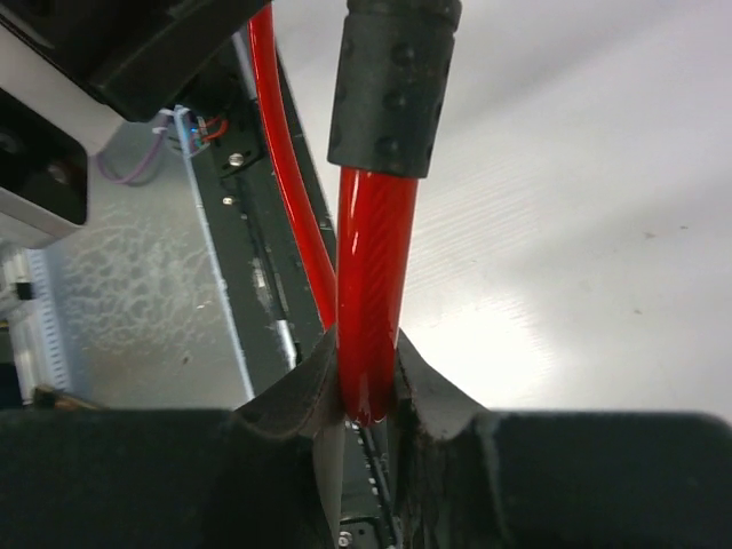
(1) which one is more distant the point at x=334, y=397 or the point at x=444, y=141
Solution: The point at x=444, y=141.
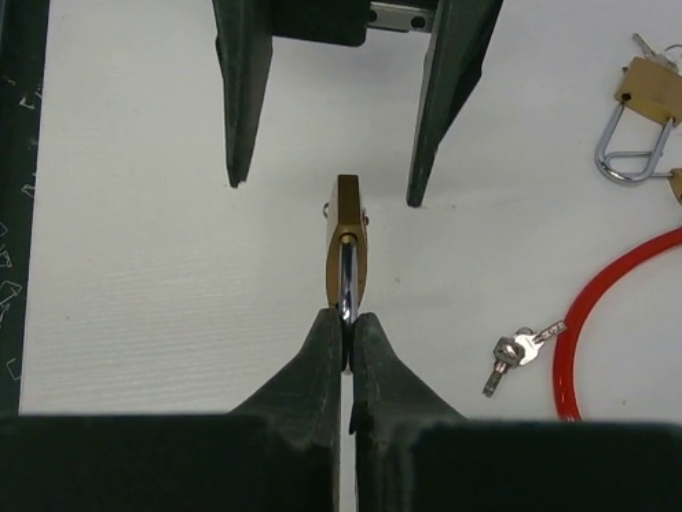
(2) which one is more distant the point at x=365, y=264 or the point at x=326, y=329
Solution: The point at x=365, y=264.
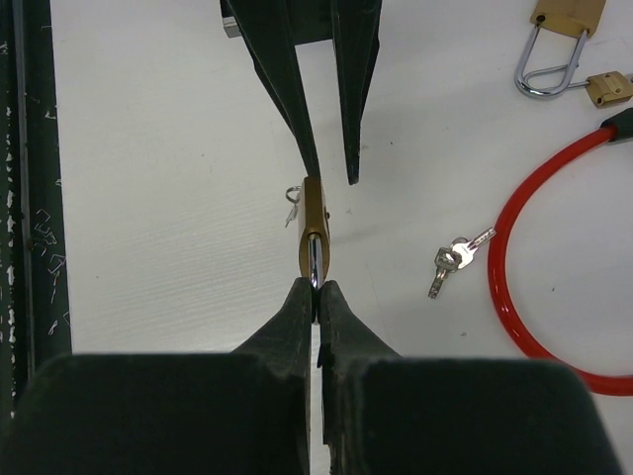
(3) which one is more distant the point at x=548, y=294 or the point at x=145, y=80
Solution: The point at x=145, y=80.
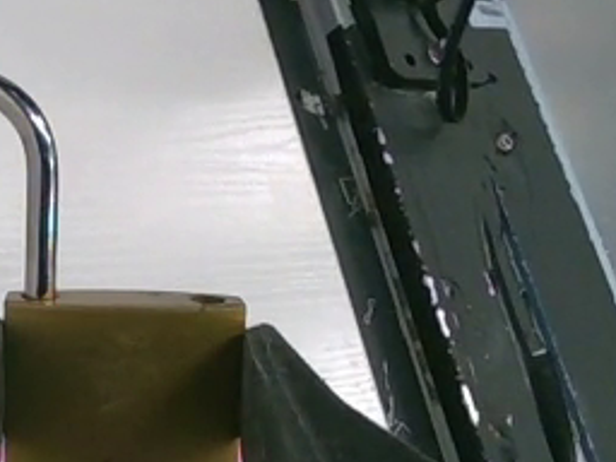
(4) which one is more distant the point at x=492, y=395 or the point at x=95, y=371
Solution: The point at x=492, y=395.
